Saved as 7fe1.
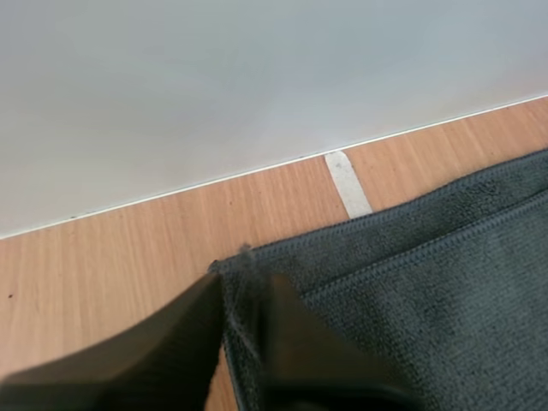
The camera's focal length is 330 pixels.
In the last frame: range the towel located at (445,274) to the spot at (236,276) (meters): 0.087
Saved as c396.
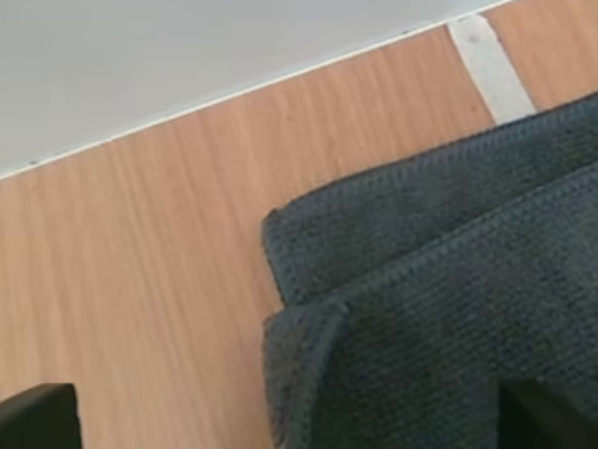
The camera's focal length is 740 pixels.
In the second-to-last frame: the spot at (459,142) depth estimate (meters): 0.169
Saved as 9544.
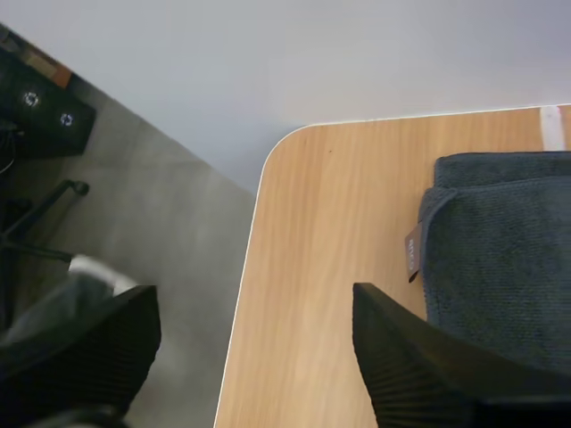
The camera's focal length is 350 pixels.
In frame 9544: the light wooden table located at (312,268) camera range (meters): 0.266
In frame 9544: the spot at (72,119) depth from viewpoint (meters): 1.607
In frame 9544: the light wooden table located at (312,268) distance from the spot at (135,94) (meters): 0.212
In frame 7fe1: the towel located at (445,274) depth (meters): 0.137
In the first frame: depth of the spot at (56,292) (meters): 0.140
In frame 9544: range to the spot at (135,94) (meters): 0.297
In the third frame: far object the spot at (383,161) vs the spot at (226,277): spot at (226,277)
